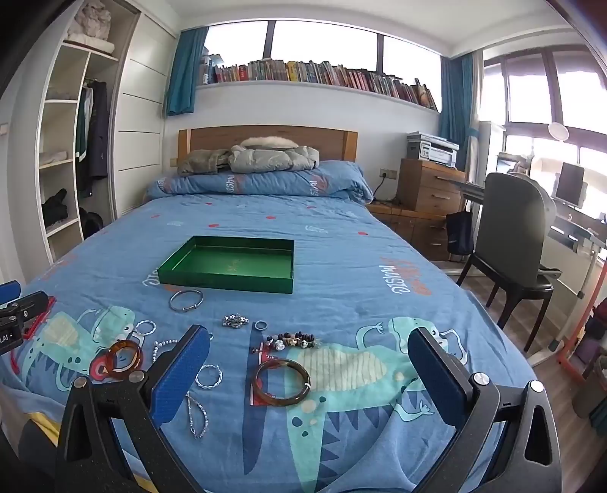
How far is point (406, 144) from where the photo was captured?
6.147ft

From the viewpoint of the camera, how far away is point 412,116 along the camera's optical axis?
1758 mm

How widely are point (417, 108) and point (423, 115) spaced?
0.313 ft

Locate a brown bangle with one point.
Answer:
(281, 382)

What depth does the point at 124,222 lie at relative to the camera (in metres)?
0.844

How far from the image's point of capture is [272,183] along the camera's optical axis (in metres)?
1.436

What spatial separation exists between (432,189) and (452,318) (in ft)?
5.273

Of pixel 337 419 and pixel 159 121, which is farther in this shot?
pixel 159 121

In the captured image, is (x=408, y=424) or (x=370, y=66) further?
(x=370, y=66)

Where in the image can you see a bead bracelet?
(296, 340)

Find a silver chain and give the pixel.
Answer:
(197,412)

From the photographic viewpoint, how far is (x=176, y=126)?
5.399ft

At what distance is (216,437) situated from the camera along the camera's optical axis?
0.192 m

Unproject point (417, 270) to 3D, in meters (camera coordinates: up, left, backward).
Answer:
(-0.034, -0.312, -0.621)

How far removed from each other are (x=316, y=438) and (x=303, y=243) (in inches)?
22.86

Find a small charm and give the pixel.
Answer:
[235,321]

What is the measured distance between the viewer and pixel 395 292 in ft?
1.616

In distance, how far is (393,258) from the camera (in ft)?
2.234

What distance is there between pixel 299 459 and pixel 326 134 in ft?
6.655

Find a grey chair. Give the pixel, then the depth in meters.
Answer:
[508,235], 0.727 meters

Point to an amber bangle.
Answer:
(123, 358)

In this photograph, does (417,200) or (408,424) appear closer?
(408,424)

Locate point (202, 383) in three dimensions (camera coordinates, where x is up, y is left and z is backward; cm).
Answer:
(-16.6, 14.2, -25.5)
